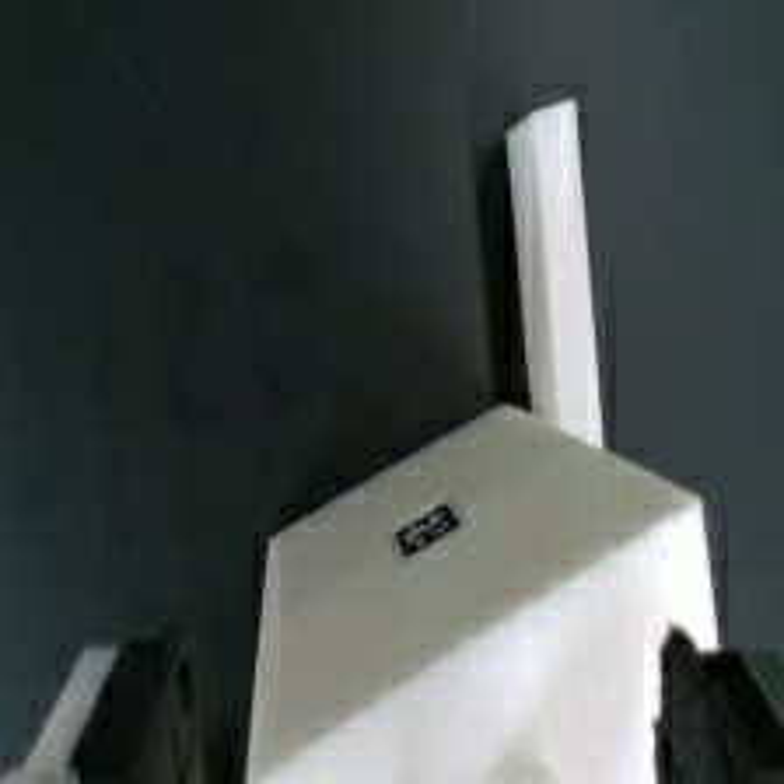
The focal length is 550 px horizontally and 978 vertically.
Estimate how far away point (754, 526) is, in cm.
30.4
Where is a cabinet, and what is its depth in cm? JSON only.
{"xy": [491, 579], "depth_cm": 15.0}
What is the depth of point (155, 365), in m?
0.245
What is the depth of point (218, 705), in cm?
25.5
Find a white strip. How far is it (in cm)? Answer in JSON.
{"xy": [547, 264], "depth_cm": 24.4}
